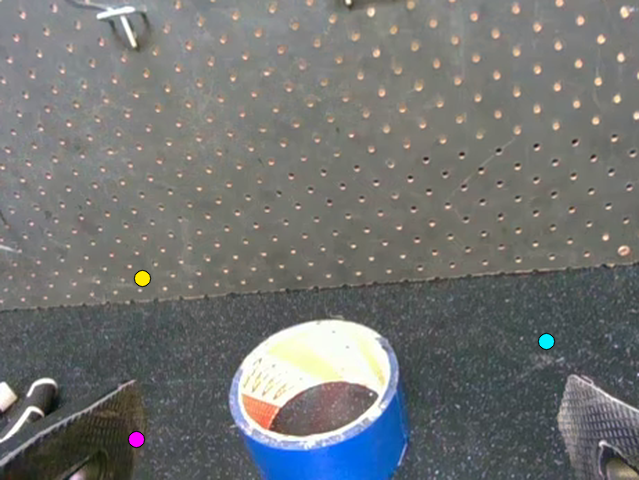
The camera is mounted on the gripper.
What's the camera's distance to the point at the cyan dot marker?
Approx. 28.9 centimetres
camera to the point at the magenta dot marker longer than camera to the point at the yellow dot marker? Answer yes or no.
No
